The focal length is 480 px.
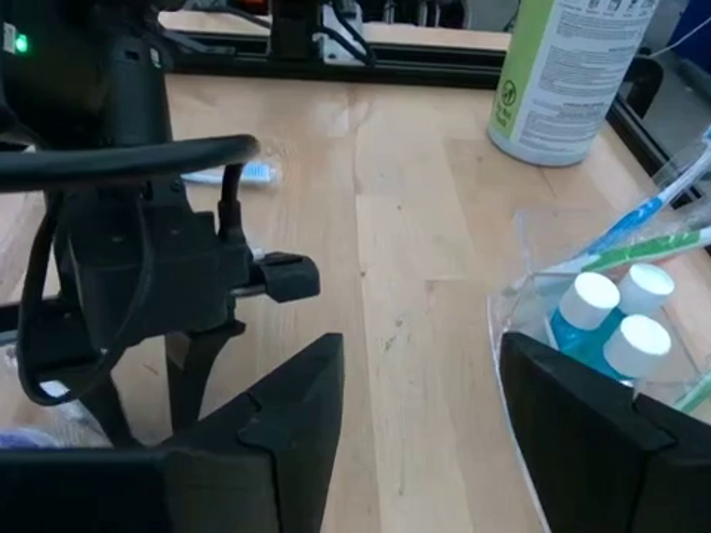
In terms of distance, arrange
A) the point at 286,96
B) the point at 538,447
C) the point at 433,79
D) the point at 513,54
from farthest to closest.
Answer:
the point at 433,79
the point at 286,96
the point at 513,54
the point at 538,447

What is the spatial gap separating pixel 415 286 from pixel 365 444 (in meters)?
0.125

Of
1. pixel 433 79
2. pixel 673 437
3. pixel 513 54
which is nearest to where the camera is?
pixel 673 437

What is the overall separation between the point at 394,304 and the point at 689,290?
23.8 centimetres

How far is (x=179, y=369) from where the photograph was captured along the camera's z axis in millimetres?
247

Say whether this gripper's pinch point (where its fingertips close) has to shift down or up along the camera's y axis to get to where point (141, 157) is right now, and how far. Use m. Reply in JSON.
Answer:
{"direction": "up", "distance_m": 0.049}

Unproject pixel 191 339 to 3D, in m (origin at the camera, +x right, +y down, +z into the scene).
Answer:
(-0.079, 0.035, 0.235)

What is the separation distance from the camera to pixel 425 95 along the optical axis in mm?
551

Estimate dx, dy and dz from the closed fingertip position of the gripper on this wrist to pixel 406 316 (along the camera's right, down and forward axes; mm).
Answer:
(21, 15, 223)

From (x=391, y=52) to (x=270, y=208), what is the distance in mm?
302

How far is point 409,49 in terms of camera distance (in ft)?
1.923

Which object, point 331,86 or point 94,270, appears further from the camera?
point 331,86

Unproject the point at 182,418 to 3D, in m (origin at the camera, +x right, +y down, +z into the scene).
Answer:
(-0.090, 0.080, 0.254)

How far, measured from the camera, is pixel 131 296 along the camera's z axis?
175 mm

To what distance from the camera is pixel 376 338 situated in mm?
317

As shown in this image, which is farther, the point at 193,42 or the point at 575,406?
the point at 193,42

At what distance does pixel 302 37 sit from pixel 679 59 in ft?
10.137

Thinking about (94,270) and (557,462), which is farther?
(94,270)

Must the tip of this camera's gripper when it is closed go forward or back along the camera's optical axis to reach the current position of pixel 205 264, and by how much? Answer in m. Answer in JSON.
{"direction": "forward", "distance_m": 0.073}

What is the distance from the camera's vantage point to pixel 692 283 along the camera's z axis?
37.1cm

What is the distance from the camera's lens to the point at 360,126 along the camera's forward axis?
496 millimetres

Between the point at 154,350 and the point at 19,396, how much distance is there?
73 mm

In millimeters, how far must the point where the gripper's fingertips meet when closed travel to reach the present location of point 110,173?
93

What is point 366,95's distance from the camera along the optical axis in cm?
54.1

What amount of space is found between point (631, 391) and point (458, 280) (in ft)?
0.938

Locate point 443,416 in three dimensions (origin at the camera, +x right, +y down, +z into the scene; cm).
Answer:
(5.2, 8.9, 28.2)

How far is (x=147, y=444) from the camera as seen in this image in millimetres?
262
